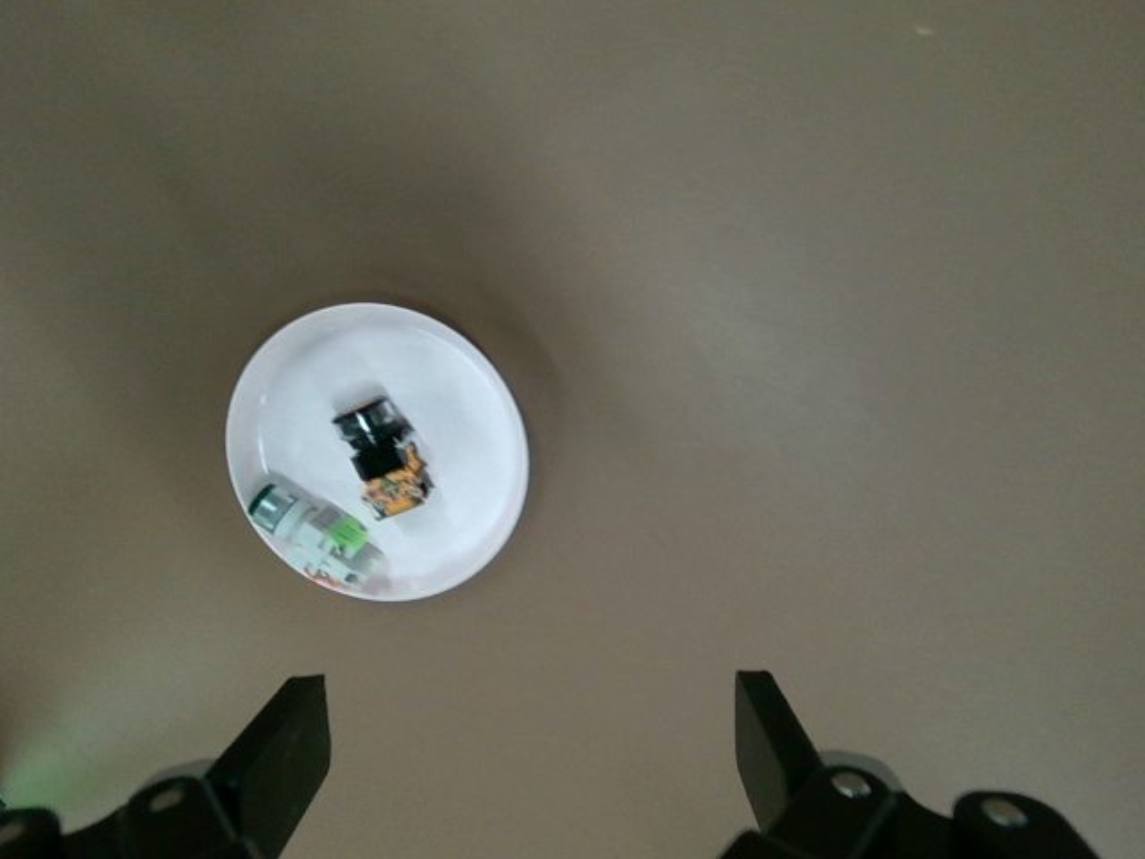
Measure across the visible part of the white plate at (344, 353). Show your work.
Actual size ≈ 18.4 cm
Edges: (261, 346), (500, 548)
Size in the image = √((500 − 261)² + (548 − 346)²) = 313 px
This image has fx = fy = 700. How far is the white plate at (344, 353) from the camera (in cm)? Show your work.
Distance from the camera = focal length × actual size ÷ size in the image = 700 × 18.4 ÷ 313 = 41.2 cm
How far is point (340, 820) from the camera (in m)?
0.498
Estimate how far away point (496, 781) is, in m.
0.481
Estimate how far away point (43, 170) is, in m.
0.401
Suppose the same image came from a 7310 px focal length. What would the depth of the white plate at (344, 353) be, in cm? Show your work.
Distance from the camera = focal length × actual size ÷ size in the image = 7310 × 18.4 ÷ 313 = 429.7 cm
